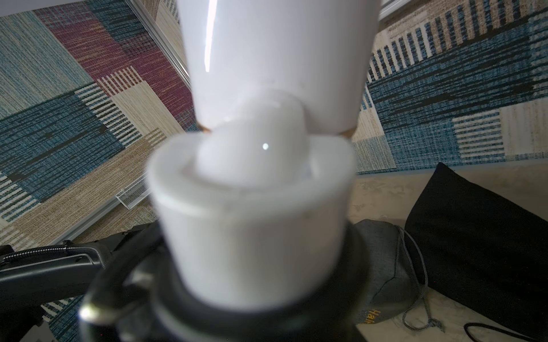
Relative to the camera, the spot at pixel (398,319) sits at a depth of thirty-two centimetres.
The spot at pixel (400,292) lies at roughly thirty centimetres from the camera.
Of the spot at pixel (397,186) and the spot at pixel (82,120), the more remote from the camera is the spot at pixel (82,120).
